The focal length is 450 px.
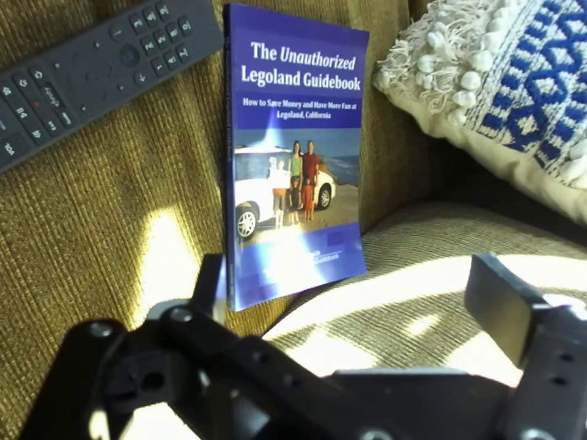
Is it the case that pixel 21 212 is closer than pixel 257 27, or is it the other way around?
pixel 21 212

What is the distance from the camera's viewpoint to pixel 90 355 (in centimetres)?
9.4

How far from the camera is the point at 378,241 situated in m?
0.480

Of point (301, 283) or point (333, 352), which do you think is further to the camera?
point (301, 283)

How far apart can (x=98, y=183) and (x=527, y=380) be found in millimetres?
262

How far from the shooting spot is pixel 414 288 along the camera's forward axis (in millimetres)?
398

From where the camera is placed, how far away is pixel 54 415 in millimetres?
78

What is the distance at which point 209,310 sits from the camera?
12.2 cm

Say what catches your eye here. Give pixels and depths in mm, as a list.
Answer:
- black remote [65, 91]: 242 mm

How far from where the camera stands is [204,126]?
0.329 m

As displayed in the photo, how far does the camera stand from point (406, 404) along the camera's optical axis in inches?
3.46

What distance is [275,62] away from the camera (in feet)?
1.173

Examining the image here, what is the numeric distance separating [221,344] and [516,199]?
0.504m

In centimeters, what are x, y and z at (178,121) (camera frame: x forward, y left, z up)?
(31.0, 8.1, 6.9)

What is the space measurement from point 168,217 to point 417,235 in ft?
0.839

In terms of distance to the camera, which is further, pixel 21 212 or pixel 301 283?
pixel 301 283

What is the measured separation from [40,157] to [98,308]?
4.16 inches

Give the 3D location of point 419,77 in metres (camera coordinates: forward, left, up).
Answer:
(0.446, -0.121, 0.138)
